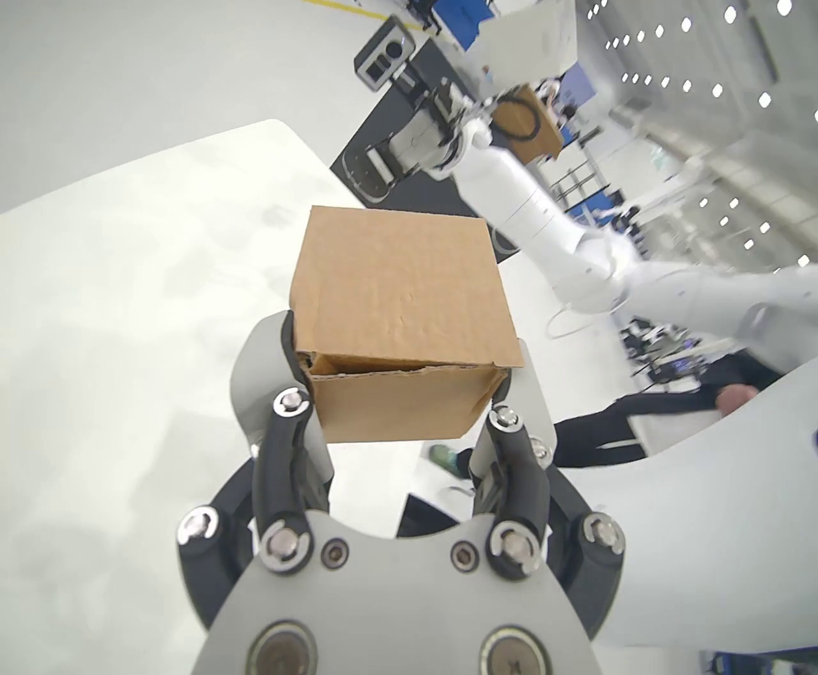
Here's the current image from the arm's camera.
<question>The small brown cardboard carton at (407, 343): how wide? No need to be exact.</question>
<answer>~8 cm</answer>
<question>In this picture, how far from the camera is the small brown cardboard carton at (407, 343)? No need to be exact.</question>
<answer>~10 cm</answer>
